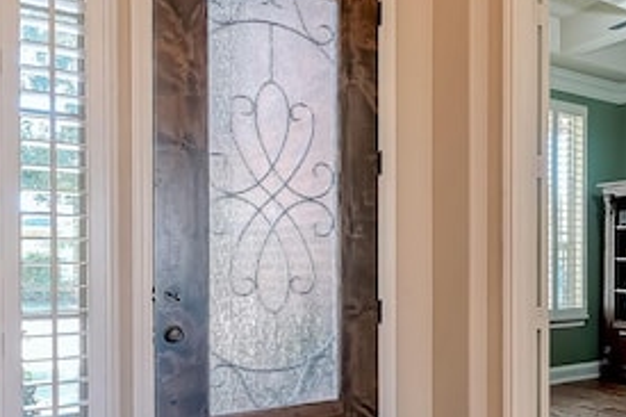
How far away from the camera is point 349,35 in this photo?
103 inches

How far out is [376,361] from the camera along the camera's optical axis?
2613mm

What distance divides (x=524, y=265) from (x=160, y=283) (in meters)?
1.36

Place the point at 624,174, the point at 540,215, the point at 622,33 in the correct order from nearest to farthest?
1. the point at 540,215
2. the point at 622,33
3. the point at 624,174

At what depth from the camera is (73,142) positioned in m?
2.12

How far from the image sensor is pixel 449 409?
267cm

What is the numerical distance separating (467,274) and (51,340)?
1542 millimetres

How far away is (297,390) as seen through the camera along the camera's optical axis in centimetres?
247

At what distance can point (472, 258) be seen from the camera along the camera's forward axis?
2.58 m

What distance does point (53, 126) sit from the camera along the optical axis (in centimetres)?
209

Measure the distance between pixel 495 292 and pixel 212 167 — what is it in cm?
120

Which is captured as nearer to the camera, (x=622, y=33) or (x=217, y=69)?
(x=217, y=69)

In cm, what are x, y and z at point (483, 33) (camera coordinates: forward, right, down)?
(262, 70, -71)

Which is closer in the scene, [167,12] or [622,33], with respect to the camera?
[167,12]

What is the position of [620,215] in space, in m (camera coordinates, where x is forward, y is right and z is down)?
(5.66, 2.79, 0.07)

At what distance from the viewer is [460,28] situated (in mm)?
2678

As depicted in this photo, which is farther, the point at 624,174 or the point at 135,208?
the point at 624,174

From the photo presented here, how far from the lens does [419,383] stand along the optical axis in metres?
2.73

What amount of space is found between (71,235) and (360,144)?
1137mm

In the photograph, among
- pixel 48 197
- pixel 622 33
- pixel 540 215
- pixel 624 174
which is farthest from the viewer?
pixel 624 174

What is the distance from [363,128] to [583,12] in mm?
3313

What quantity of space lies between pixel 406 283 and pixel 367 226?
0.32 meters

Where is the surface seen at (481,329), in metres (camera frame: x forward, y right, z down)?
(2.57, 0.69, 0.49)
